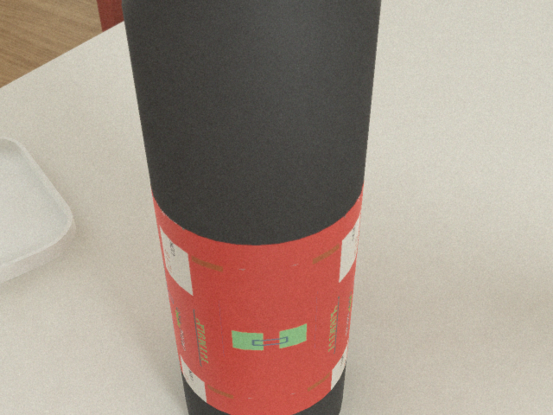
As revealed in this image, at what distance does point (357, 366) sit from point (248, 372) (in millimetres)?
113

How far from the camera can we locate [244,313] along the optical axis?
0.28m

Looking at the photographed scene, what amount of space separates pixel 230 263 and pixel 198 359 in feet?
0.24

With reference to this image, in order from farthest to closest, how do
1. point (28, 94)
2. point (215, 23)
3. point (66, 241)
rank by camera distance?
point (28, 94) → point (66, 241) → point (215, 23)

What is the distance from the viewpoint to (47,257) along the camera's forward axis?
0.46 meters

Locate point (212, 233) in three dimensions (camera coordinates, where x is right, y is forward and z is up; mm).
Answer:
(-24, 255, -10)

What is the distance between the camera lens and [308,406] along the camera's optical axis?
0.34 m

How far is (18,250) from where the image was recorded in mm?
471

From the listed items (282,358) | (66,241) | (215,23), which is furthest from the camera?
(66,241)

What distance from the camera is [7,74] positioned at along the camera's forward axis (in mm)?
2236

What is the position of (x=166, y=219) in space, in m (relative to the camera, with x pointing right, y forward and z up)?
(-0.043, 0.270, -0.005)

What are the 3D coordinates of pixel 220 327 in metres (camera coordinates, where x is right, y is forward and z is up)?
(-0.023, 0.290, -0.050)

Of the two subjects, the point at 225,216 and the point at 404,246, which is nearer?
the point at 225,216

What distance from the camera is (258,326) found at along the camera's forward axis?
0.28 m

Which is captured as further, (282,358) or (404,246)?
(404,246)

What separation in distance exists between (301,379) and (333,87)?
150 millimetres

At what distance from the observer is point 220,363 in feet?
1.01

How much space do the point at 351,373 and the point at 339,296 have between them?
11.6 centimetres

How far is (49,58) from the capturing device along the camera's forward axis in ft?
7.59

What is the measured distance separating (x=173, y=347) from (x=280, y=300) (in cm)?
15.7

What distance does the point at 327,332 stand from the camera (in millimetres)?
306
